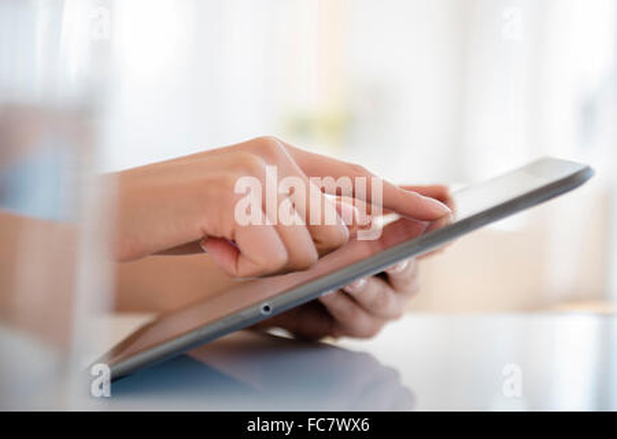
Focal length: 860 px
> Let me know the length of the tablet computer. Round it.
Around 23 centimeters
